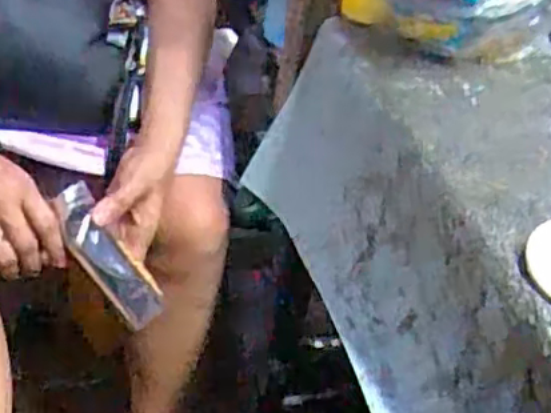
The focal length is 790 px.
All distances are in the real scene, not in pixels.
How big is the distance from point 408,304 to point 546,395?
0.137 metres

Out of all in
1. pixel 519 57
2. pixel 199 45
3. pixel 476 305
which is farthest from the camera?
pixel 199 45

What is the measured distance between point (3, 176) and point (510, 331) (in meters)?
0.409

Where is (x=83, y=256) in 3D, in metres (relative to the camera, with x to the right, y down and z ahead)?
(-0.163, 0.042, 0.668)

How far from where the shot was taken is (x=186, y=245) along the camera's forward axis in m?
0.729

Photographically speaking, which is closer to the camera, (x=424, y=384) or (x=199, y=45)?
(x=424, y=384)

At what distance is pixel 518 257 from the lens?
18.03 inches

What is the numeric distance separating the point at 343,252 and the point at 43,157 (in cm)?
30.7

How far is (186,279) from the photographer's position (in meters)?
0.742

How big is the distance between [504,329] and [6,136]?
50.0 centimetres

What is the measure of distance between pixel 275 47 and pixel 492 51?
1.220 feet

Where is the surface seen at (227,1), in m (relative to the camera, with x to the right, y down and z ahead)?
(-0.056, -0.238, 0.910)

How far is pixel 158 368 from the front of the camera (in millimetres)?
790

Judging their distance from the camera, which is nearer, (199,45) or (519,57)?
(519,57)

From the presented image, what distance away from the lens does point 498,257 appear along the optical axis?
0.464 meters

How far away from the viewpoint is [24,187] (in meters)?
0.641

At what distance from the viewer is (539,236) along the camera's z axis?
0.454 meters

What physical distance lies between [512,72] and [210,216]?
293mm

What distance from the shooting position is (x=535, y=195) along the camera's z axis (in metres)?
0.502

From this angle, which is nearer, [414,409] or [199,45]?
[414,409]

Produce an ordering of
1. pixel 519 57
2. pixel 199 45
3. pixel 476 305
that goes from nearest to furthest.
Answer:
pixel 476 305 < pixel 519 57 < pixel 199 45

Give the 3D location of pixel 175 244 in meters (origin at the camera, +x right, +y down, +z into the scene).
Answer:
(-0.092, 0.035, 0.725)

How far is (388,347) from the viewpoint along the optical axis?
1.808ft
